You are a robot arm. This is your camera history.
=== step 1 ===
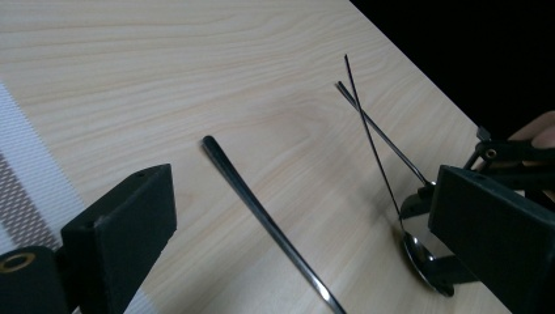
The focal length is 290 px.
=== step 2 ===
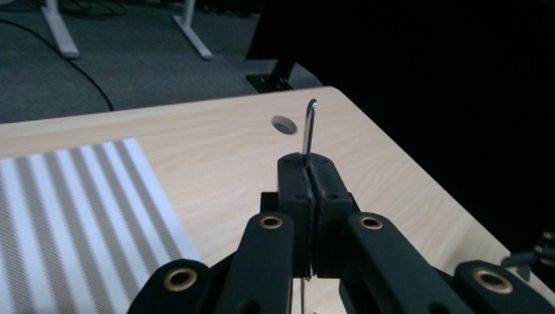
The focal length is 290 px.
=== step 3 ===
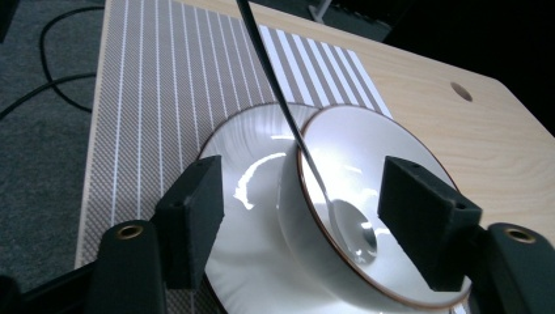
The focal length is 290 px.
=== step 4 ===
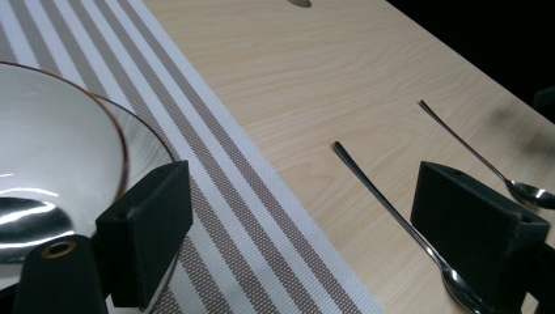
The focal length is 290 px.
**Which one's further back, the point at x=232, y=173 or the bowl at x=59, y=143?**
Farther: the point at x=232, y=173

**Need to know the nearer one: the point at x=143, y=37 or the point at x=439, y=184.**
Closer: the point at x=439, y=184

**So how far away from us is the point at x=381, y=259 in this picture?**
Its depth is about 21.1 cm.

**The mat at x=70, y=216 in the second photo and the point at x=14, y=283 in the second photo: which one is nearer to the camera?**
It looks like the point at x=14, y=283 in the second photo is nearer.

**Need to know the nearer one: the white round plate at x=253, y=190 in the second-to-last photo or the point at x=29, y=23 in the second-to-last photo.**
The white round plate at x=253, y=190 in the second-to-last photo is closest.

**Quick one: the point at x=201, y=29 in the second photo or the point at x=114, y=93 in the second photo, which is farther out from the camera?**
The point at x=201, y=29 in the second photo sits farther back.

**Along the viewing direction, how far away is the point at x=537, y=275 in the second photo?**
About 50.1 cm from the camera.

